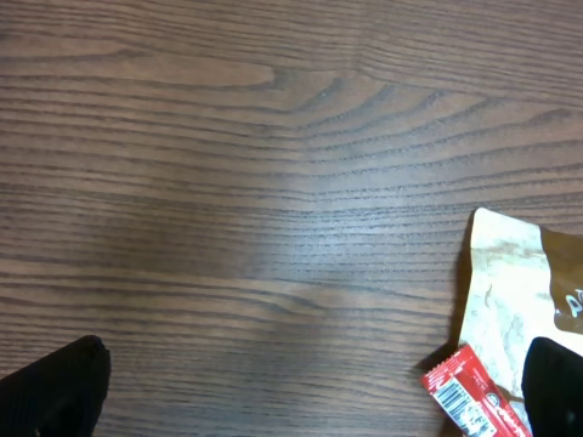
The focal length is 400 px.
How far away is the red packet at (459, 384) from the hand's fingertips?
15.2cm from the fingertips.
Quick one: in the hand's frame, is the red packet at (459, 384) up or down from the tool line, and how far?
It's 10.1cm down.
